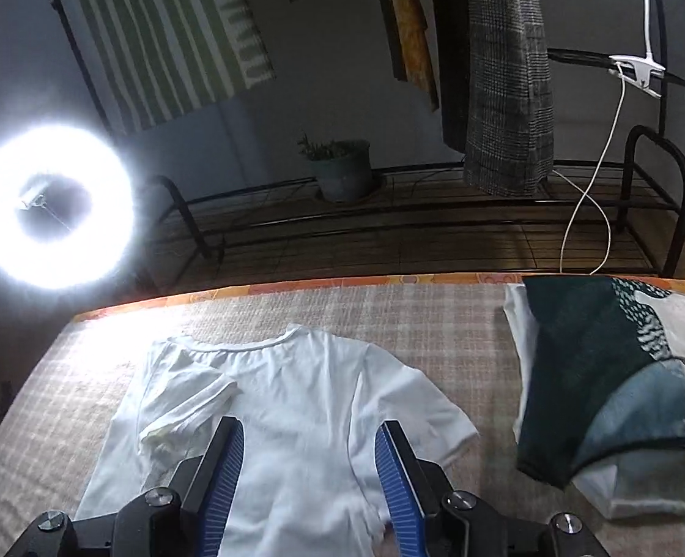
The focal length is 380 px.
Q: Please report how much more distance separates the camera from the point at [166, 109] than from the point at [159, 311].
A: Roughly 9.2 inches.
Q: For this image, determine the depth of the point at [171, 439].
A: Roughly 12.6 inches.
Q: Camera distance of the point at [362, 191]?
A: Roughly 33.6 inches.
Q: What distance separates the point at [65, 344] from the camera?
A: Roughly 22.2 inches.
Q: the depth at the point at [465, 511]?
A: Roughly 2.6 inches.
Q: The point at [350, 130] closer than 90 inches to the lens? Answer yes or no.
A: Yes.
